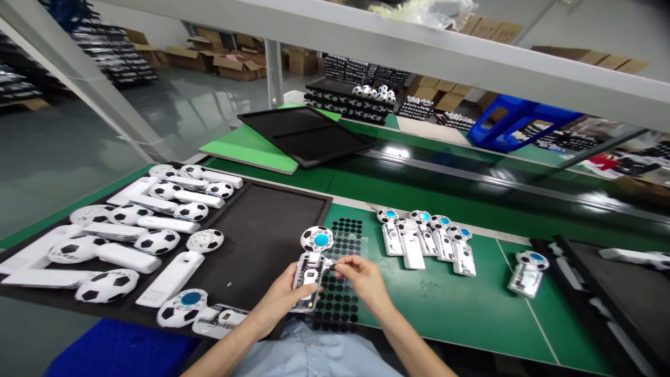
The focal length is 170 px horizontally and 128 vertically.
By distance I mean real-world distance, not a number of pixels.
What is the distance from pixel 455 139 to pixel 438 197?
80.7 cm

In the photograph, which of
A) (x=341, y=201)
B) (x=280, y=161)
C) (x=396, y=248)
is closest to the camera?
(x=396, y=248)

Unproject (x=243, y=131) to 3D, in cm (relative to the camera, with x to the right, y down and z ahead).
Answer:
(-40.0, -33.0, 74.2)

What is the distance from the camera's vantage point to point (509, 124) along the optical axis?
0.99 metres

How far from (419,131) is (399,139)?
0.15 metres

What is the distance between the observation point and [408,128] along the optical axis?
1129 millimetres

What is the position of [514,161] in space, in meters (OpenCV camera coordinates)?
(1.214, -0.239, 1.086)

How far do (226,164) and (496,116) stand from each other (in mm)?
3849

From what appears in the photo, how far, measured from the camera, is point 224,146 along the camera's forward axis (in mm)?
657

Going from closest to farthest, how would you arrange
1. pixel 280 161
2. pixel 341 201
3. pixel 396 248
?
pixel 396 248, pixel 341 201, pixel 280 161

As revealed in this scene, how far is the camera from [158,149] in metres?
0.50

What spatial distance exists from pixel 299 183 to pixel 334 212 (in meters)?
0.20

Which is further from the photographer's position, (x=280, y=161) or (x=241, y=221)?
(x=280, y=161)

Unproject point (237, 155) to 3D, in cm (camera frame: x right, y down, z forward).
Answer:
(-36.2, -16.4, 63.4)

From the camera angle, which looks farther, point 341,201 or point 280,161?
point 280,161

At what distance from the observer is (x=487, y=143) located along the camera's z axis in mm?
1079

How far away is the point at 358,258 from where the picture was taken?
0.31 metres

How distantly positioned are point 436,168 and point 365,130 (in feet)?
2.07

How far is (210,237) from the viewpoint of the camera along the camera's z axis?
0.38 meters

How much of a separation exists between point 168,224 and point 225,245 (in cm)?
14.4

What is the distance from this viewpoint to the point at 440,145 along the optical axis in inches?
43.30

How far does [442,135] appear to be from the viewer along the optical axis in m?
1.15
